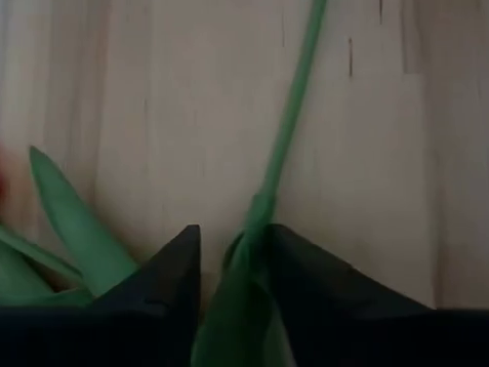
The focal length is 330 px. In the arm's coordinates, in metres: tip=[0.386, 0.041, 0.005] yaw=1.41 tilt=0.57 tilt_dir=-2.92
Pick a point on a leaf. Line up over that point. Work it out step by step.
Leaf: at (237, 272)
Going straight down, the gripper lands at: (239, 243)
Gap right in the picture: about -0.001 m
Gap up in the picture: about -0.009 m
Picture right, in the arm's axes = (cos(yaw), sin(yaw)) = (cos(1.41), sin(1.41)) = (0.160, 0.987)
Picture up, in the arm's axes = (-sin(yaw), cos(yaw)) = (-0.987, 0.160)
Move = gap right * picture right + gap up * picture up = -0.001 * (0.160, 0.987) + (-0.009) * (-0.987, 0.160) = (0.009, -0.002) m
Target = tip + move = (0.386, 0.041) + (0.009, -0.002) = (0.395, 0.039) m
Distance to move = sqrt(0.009^2 + (-0.002)^2) = 0.009 m
Lined up already (within 0.02 m)? 0.009 < 0.02, so yes
